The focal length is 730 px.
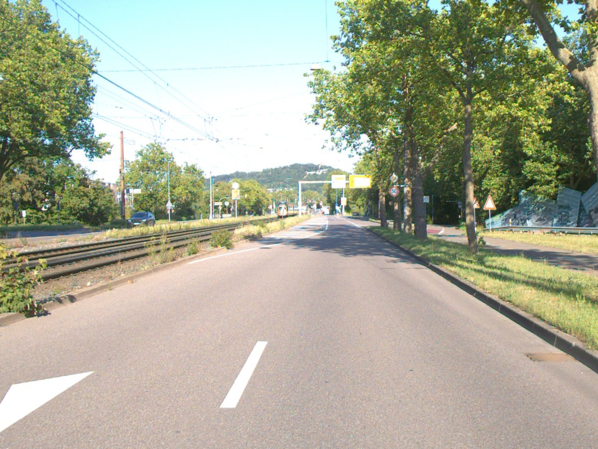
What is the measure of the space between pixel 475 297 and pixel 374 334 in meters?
4.60

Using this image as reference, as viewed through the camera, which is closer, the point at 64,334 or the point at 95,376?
the point at 95,376

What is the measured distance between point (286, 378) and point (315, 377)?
0.27 meters

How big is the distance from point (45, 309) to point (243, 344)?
3.68 m

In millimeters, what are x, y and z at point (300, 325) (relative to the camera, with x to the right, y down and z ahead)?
(27, 1316, 10041)

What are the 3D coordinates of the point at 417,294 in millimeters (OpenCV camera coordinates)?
(2281, 1278, 13899)

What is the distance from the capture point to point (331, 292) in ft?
46.0

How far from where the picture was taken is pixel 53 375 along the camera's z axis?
6981mm

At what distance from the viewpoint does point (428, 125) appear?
122 ft

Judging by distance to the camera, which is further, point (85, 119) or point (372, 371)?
point (85, 119)

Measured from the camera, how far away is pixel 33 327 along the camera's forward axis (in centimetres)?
978

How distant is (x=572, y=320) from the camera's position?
886 cm

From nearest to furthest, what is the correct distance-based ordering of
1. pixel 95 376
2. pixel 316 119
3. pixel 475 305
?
pixel 95 376
pixel 475 305
pixel 316 119

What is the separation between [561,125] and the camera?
58.1 metres

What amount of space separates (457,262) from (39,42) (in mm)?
47743

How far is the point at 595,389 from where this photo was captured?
20.9ft

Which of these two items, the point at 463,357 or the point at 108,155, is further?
the point at 108,155

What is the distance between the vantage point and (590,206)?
56723mm

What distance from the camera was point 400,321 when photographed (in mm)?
10296

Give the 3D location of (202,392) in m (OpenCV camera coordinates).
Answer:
(-0.84, 1.40, 6.52)

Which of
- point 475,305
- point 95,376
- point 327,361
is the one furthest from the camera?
point 475,305

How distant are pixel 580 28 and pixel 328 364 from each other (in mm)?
7796

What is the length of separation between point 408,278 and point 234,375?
10658 millimetres
